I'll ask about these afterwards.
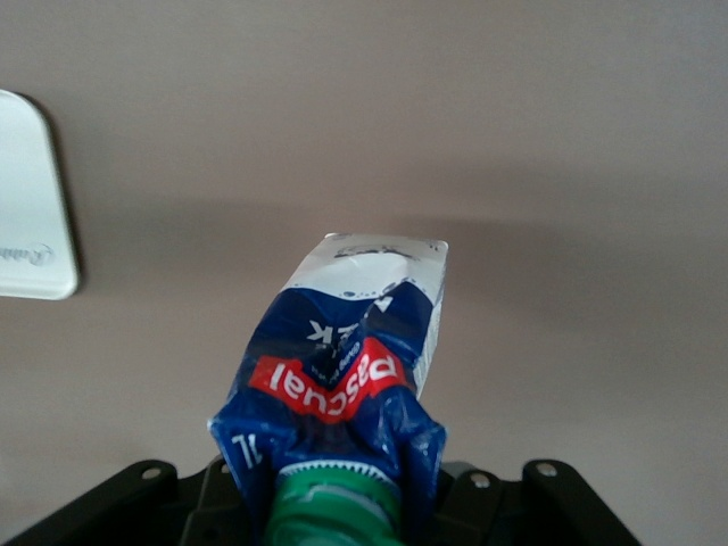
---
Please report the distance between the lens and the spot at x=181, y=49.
About 39.9 cm
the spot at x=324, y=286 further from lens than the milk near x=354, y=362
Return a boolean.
True
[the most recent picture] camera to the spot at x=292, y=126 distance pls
About 42.5 cm
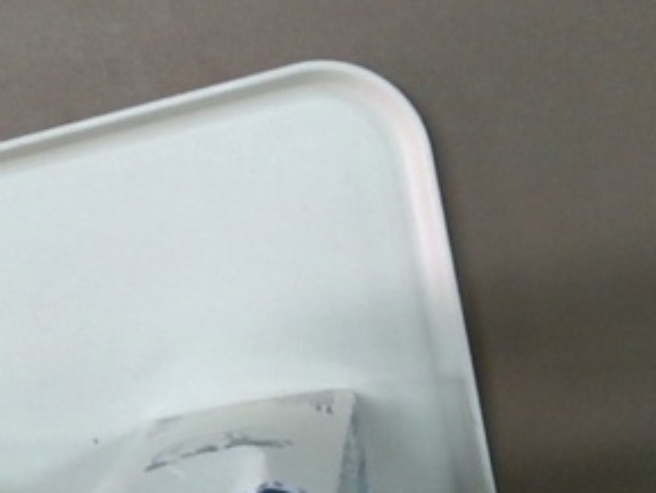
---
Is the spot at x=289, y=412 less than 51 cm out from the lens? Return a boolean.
True
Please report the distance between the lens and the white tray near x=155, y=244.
About 29.1 cm
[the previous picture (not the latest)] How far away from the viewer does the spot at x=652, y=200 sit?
About 44.8 cm
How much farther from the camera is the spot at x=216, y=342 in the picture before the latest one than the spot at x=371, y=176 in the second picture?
24.5 cm
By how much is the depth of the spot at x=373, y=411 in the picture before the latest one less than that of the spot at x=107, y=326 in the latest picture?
17.8 cm
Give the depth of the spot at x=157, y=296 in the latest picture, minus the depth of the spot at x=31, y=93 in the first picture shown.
-12.5 cm
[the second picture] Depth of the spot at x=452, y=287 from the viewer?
About 28.7 cm
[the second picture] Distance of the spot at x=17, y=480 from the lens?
About 29.8 cm
